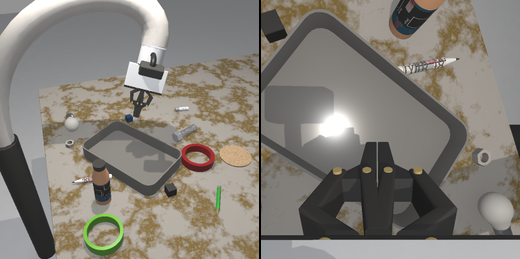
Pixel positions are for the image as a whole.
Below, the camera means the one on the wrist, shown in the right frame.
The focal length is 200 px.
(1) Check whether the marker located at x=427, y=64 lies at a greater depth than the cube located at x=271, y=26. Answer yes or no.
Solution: yes
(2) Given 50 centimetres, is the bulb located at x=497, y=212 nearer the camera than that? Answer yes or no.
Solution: yes
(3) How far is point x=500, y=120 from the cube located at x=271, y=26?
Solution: approx. 37.4 centimetres
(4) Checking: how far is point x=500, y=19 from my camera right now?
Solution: approx. 119.8 centimetres
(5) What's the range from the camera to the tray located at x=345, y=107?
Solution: approx. 27.3 centimetres
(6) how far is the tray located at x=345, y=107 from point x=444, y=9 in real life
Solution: approx. 22.5 centimetres
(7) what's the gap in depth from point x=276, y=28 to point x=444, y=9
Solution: approx. 9.8 centimetres
